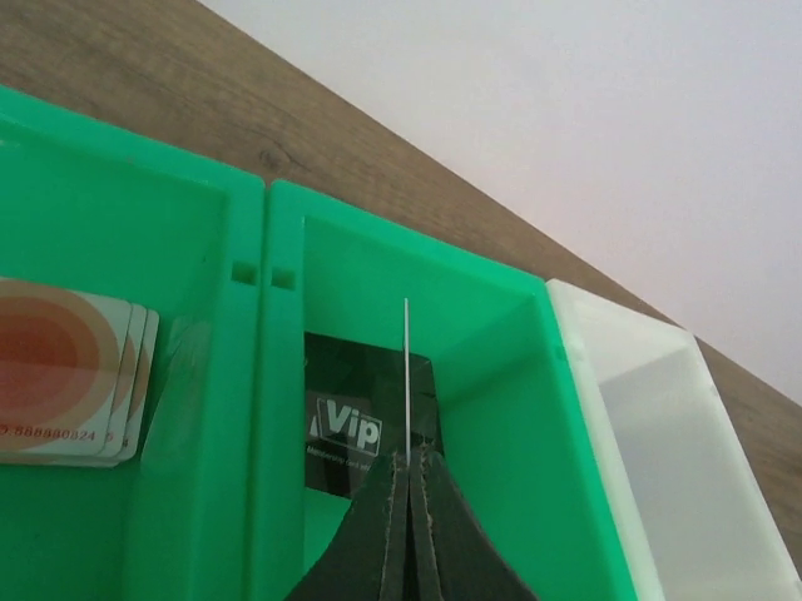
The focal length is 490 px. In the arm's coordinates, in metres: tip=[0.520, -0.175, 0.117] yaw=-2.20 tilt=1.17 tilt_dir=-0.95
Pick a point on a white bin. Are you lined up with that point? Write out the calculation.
White bin: pixel (697, 529)
Spot straight below the gripper: (238, 553)
Gap right in the image ≈ 0.210 m
Gap up in the image ≈ 0.022 m
Image right, in the arm's axes = (cos(yaw), sin(yaw)) = (cos(-2.20), sin(-2.20)) = (-0.589, -0.808)
Image up, in the arm's axes = (-sin(yaw), cos(yaw)) = (0.808, -0.589)
Move = gap right · image right + gap up · image up = 0.210 · (-0.589, -0.808) + 0.022 · (0.808, -0.589) = (-0.106, -0.183) m
New position = tip + move = (0.520, -0.175) + (-0.106, -0.183) = (0.414, -0.358) m
Distance to move = √((-0.106)² + (-0.183)²) = 0.211 m
Lined up (within 0.02 m)? 0.211 ≥ 0.02, so no
